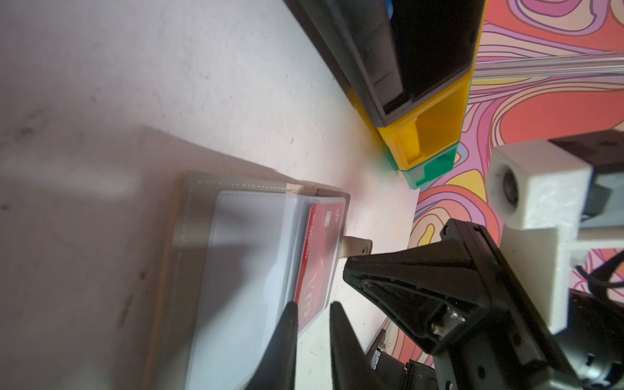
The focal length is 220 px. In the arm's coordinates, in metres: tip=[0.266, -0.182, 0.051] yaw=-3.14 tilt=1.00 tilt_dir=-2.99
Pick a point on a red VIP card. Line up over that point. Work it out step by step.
Red VIP card: pixel (323, 221)
Spot straight below the gripper: (255, 285)
Error right in the picture ≈ 0.059 m
Error up in the picture ≈ 0.011 m
Picture right, in the arm's axes = (cos(yaw), sin(yaw)) = (cos(-3.14), sin(-3.14)) = (-1.000, -0.002)
Picture up, in the arm's axes = (-sin(yaw), cos(yaw)) = (0.002, -1.000)
Move = error right × picture right + error up × picture up = 0.059 × (-1.000, -0.002) + 0.011 × (0.002, -1.000) = (-0.059, -0.011) m
New position = tip + move = (0.266, -0.182) + (-0.059, -0.011) = (0.207, -0.193) m
Distance to move = √((-0.059)² + (-0.011)²) = 0.060 m
Lined up to begin with (within 0.02 m)? 0.060 ≥ 0.02, so no
